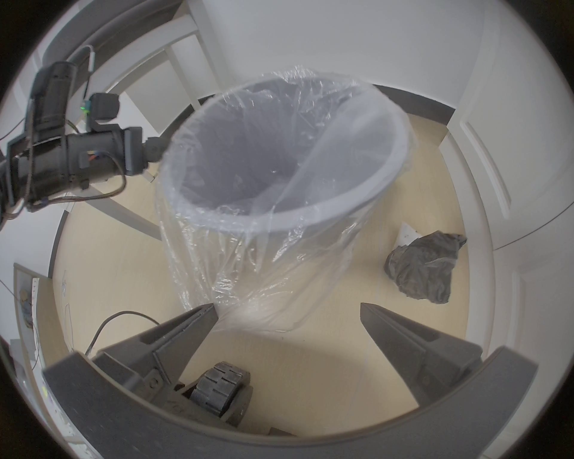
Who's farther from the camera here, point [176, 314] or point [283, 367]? point [176, 314]
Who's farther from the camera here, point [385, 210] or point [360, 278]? point [385, 210]
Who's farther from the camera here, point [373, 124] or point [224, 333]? point [224, 333]
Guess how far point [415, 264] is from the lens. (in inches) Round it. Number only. 7
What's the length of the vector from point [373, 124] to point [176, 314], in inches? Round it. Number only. 20
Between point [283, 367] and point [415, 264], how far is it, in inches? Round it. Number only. 11
